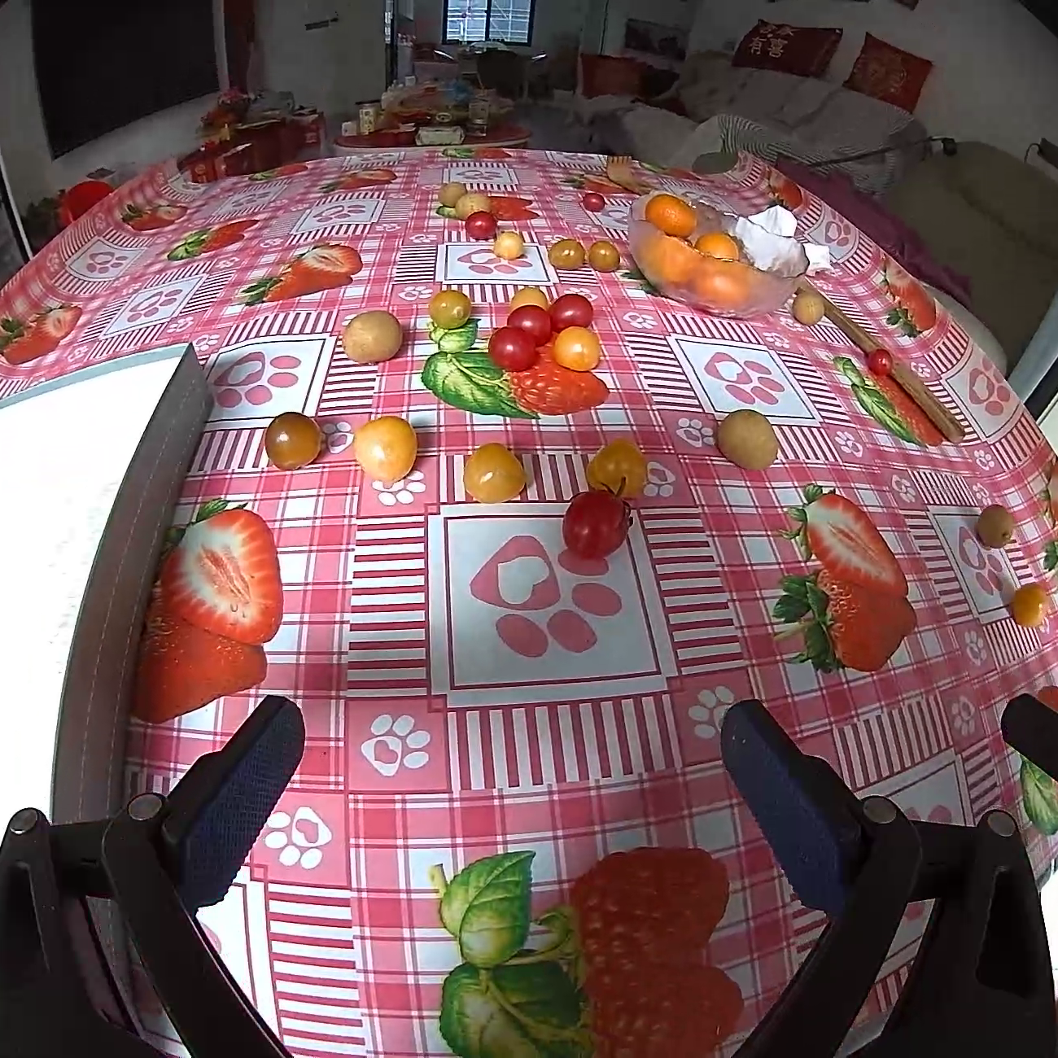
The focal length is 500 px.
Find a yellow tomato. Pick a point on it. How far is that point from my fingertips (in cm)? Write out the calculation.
Where the fingertips would meet: pixel (508, 688), depth ~ 13.1 cm
Yellow tomato: pixel (619, 468), depth ~ 17.1 cm
Ahead = object depth - fingertip depth = 17.1 - 13.1 = 4.0 cm
Right of the fingertips ~ 3.9 cm
Down from the fingertips ~ -6.6 cm
Distance = sqrt(ahead**2 + right**2 + down**2) = sqrt(4.0**2 + 3.9**2 + (-6.6)**2) = 8.6 cm
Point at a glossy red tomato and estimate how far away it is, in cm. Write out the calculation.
Position in the image: (596, 519)
Edge pixels: (596, 489), (596, 557)
Size in pixels = 557 - 489 = 68 px
Physical size ~ 2.2 cm
Depth = focal length * physical size / size in pixels = 500 * 2.2 / 68 = 16.2 cm
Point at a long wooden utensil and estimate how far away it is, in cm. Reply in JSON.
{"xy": [854, 332], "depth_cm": 28.3}
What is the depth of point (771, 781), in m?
0.078
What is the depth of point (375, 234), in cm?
31.2
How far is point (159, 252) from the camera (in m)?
0.323
